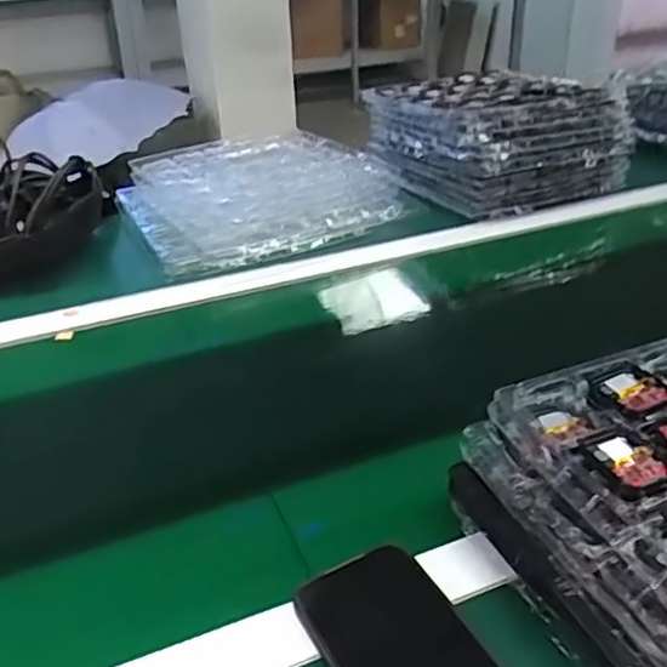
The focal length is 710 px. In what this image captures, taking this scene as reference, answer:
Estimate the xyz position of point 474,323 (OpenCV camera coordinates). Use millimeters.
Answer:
(204, -15, 1031)

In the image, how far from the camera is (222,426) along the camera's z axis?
1104mm

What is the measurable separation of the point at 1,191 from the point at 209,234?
0.247 meters

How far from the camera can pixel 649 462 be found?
384 mm

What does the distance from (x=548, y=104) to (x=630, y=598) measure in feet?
2.604

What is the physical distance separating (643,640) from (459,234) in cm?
73.4

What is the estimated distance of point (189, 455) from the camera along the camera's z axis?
1086 millimetres

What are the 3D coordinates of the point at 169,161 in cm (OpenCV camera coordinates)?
(-24.0, -25.0, 103.9)

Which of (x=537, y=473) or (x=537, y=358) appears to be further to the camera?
(x=537, y=358)

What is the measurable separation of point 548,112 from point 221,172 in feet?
1.522

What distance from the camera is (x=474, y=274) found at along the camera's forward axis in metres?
1.009

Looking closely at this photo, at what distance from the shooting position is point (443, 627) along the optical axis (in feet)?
1.292

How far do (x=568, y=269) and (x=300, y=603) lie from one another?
0.827 meters

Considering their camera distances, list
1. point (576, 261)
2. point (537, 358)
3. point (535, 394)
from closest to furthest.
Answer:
point (535, 394)
point (537, 358)
point (576, 261)

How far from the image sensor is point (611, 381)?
18.17 inches

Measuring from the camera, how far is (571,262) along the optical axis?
1.104m

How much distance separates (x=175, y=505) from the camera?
1079mm

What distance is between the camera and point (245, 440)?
112.2cm

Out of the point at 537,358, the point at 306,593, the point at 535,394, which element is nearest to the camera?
the point at 306,593

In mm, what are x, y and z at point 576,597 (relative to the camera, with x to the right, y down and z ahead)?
(127, 137, 371)

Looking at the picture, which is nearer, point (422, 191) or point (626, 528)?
point (626, 528)

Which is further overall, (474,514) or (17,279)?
(17,279)

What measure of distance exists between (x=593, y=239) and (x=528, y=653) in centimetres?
81.1
